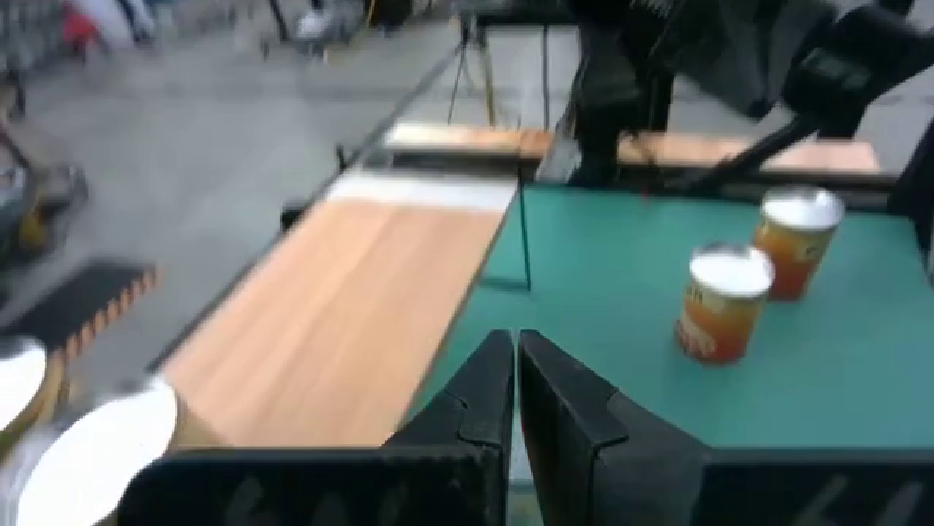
To slip past the bare silver lid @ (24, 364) without contact, should the gripper travel along the right or left part of the frame?
Answer: right
To push the bare silver lid off the farther of the photo's left and right edges, which side of it do I poke, left or right?
Answer: left
